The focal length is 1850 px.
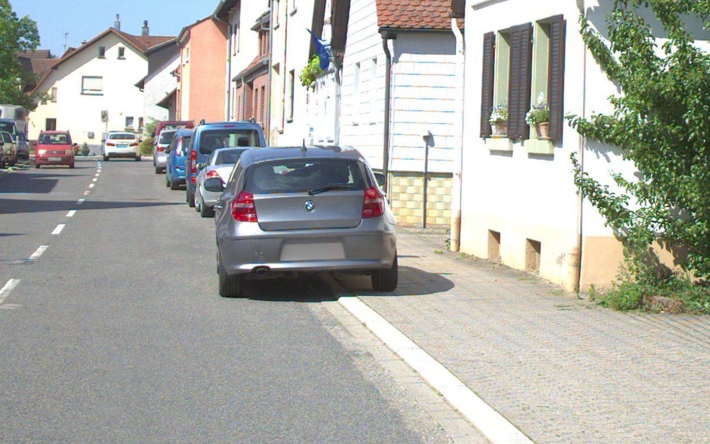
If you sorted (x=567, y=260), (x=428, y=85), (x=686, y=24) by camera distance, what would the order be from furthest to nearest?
1. (x=428, y=85)
2. (x=567, y=260)
3. (x=686, y=24)

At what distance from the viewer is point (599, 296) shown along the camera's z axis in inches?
668

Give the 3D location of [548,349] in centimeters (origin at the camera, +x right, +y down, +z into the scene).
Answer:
(135, 88, 1287)

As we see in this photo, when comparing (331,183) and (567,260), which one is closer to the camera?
(331,183)

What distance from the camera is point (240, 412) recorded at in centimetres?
993

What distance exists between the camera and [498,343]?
13.2m

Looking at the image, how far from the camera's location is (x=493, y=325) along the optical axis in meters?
14.4

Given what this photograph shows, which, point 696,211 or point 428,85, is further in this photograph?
point 428,85

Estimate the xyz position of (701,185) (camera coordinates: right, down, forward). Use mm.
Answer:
(3085, -323, 16459)

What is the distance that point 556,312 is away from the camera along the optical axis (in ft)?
50.7

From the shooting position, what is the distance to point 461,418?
9806mm

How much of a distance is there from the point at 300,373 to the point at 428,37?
19489 mm

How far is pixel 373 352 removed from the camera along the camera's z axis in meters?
12.9

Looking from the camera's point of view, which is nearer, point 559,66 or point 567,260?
point 567,260

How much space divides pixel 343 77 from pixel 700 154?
2558cm

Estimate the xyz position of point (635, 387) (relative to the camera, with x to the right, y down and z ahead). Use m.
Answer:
(1.64, 0.96, 10.83)

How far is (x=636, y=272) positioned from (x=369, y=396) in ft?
23.3

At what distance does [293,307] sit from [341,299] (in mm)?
1022

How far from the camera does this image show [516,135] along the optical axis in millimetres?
21617

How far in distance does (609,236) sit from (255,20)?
62.4 metres

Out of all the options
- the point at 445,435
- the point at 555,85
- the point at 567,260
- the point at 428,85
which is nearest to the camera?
the point at 445,435

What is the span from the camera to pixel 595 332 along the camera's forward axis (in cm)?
1395

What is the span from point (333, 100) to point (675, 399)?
34.9 metres
